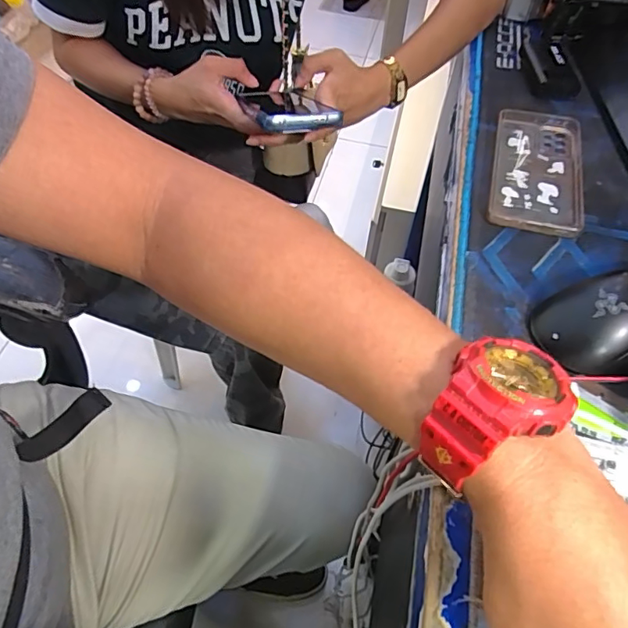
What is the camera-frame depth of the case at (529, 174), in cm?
46.3
